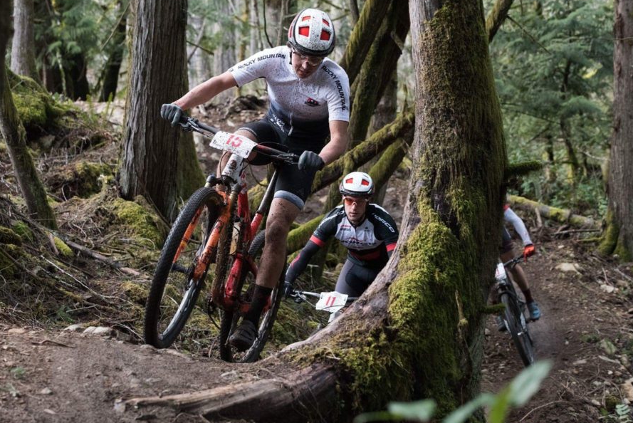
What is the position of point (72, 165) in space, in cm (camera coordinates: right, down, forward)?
(-332, -62, 974)

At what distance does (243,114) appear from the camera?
649 inches

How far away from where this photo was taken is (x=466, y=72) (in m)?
5.58

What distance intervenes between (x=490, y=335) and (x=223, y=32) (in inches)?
503

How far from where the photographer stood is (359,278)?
7987 millimetres

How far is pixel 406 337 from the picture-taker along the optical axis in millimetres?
4834

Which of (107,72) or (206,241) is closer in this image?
(206,241)

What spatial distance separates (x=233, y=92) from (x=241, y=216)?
44.8 ft

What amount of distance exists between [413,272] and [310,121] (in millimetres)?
1821

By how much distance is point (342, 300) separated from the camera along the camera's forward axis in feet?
20.2

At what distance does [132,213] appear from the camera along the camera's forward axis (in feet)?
26.8

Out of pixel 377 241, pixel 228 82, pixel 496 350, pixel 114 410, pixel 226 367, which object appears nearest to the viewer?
pixel 114 410

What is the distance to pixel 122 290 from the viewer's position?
6718mm

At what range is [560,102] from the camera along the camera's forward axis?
17047 mm

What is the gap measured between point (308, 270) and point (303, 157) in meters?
4.64

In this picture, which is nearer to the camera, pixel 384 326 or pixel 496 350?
pixel 384 326

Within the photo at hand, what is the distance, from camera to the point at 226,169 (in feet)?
17.9

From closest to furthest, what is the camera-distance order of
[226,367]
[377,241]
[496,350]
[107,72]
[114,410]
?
[114,410]
[226,367]
[377,241]
[496,350]
[107,72]

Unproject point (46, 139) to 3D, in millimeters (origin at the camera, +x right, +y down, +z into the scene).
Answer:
(-4036, -1070, 10703)

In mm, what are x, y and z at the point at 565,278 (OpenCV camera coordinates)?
(4286, 1160, 12527)

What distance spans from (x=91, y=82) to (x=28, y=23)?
17090 millimetres

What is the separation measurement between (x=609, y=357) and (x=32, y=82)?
9.32m

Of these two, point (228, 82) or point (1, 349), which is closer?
point (1, 349)
